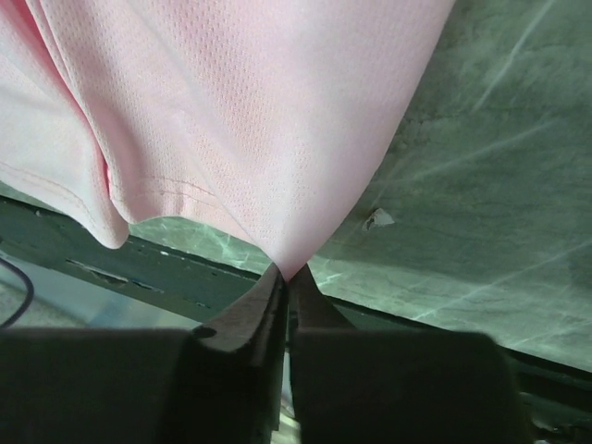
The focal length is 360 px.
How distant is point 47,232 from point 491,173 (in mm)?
300

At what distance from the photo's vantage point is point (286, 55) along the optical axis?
80 millimetres

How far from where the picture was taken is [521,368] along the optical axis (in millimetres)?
170

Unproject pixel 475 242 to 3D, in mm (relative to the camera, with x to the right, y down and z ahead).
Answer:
(54, 7, 112)

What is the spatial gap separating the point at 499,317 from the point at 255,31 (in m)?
0.134

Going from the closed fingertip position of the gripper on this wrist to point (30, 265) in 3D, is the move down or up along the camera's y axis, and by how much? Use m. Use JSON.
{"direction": "down", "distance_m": 0.030}

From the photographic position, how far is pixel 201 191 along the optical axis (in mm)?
136

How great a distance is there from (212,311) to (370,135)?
21.6 cm

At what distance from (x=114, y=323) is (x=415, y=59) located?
549mm

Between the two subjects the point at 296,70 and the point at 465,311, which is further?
the point at 465,311

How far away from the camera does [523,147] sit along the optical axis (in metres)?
0.081

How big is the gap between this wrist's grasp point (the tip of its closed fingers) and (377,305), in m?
0.052

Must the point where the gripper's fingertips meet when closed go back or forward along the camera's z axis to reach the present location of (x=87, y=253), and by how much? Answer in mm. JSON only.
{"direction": "forward", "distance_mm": 121}

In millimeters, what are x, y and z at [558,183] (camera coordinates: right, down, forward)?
(61, -9, 85)

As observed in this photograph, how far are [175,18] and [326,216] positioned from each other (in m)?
0.065

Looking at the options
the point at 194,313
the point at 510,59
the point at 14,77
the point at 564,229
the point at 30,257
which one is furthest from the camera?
the point at 30,257

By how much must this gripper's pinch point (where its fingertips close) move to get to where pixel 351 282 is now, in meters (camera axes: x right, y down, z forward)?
(0.027, 0.010, 0.014)

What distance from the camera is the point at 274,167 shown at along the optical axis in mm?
106

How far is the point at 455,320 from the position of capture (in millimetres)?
157

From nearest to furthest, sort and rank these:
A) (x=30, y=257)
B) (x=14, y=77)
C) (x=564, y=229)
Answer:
(x=564, y=229)
(x=14, y=77)
(x=30, y=257)

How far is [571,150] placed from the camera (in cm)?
7.8

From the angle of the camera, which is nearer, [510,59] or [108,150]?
[510,59]

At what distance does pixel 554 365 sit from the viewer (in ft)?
0.518

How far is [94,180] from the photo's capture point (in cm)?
13.7

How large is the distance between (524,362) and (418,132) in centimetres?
13.6

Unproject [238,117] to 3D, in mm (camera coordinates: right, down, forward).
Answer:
(-18, -28, 99)
